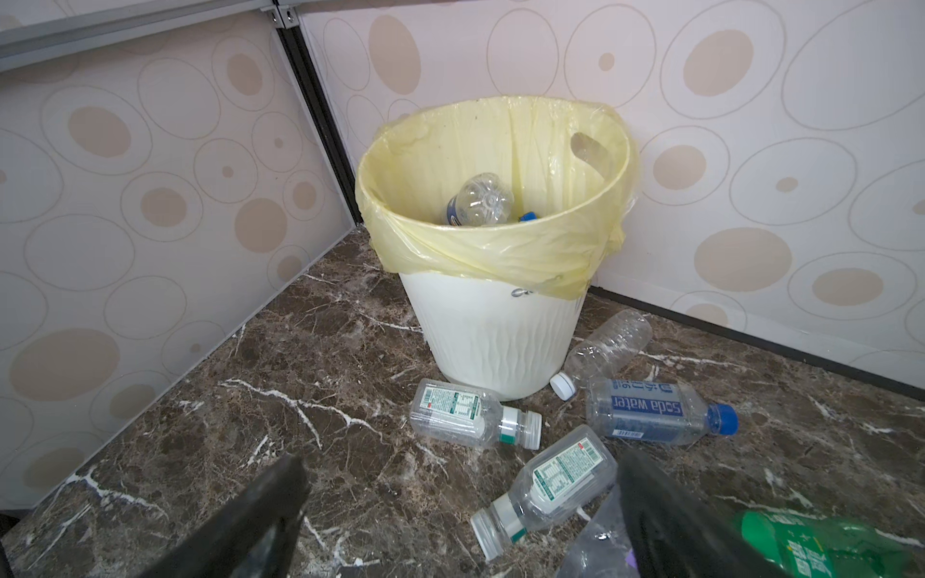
In the image, is the small labelled bottle near (457, 414) up or down from the green bottle near (833, 546)?
(A) down
(B) up
=> (B)
If the gripper has to get closer to the yellow bag near (557, 147), which way should it move vertically in the image, down or up?
(A) up
(B) down
=> (A)
Is your hand currently to the left of the yellow bag near (557, 147)?
(A) No
(B) Yes
=> (B)
Taking the green bottle near (833, 546) as the fixed target, in which direction, right or left, must the small labelled bottle near (457, 414) travel within the frame?
(A) left
(B) right
=> (B)
